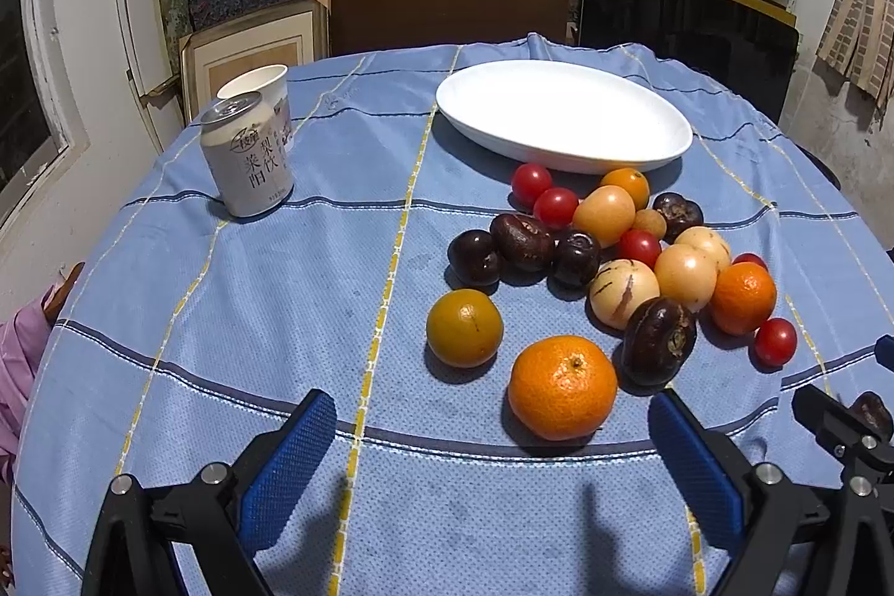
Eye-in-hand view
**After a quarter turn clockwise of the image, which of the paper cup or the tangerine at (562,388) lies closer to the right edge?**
the paper cup

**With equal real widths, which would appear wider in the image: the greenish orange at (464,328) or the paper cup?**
the greenish orange

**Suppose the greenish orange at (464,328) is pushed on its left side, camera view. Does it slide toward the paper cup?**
no

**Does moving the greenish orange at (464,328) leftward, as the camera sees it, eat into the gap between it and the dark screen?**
no

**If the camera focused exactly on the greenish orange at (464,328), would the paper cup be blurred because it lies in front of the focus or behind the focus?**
behind the focus

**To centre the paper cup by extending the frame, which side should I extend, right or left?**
left

